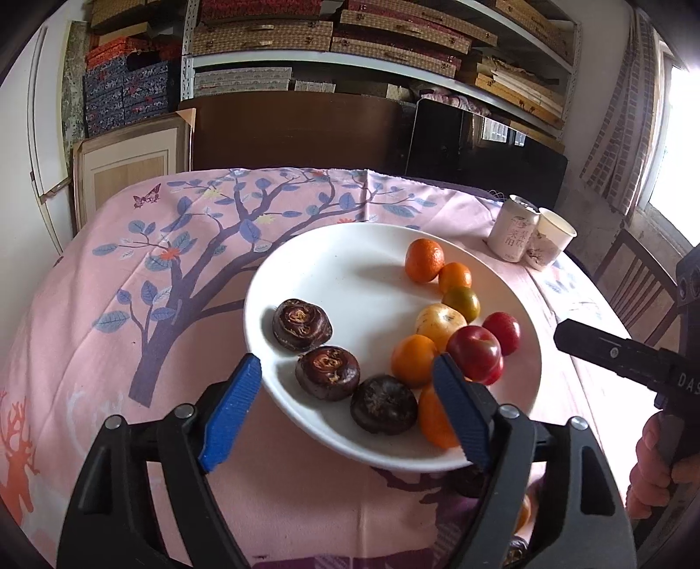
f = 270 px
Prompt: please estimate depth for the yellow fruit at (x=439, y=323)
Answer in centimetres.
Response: 19 centimetres

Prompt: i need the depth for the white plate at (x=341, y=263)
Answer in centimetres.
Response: 27 centimetres

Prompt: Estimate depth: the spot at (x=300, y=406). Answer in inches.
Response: 6 inches

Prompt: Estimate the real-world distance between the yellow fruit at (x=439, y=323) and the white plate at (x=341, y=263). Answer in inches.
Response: 5 inches

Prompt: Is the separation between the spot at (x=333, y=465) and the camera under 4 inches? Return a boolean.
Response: false

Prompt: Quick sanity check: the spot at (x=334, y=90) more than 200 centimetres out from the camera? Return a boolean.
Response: false

